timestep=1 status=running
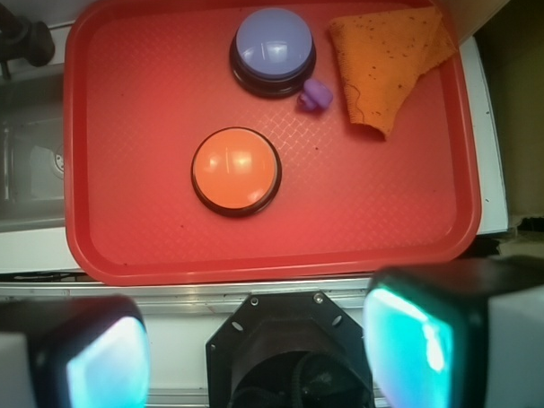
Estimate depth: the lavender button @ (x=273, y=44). 10.9 inches
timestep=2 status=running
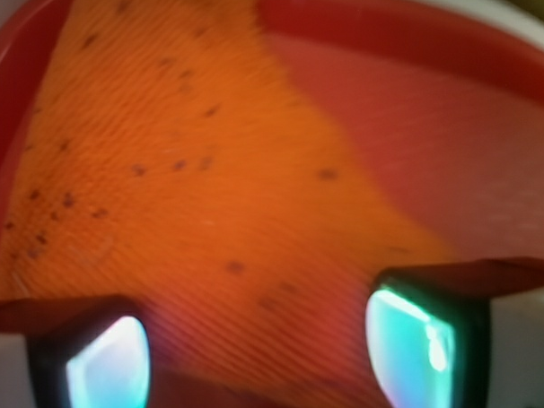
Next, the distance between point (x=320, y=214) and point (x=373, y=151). 1.2 inches
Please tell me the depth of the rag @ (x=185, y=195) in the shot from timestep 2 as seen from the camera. 3.8 inches
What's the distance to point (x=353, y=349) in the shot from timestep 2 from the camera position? 3.5 inches
